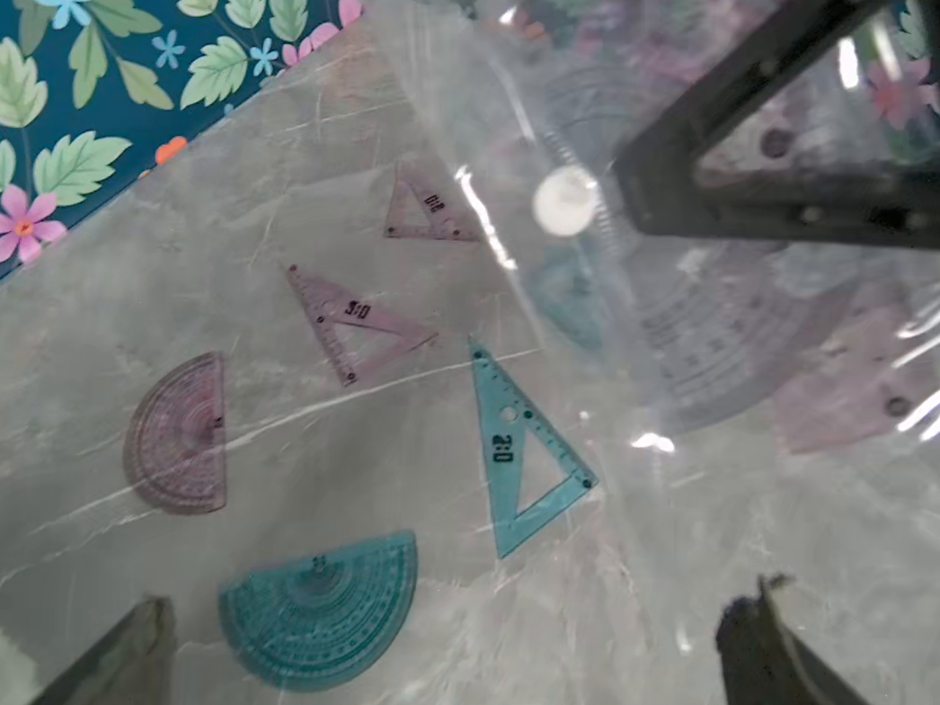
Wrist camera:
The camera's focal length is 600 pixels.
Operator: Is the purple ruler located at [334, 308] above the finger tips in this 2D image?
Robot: yes
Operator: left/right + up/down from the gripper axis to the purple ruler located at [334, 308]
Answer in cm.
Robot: left by 8.6 centimeters, down by 11.2 centimeters
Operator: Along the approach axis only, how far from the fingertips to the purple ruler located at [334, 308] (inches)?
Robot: 11.9 inches
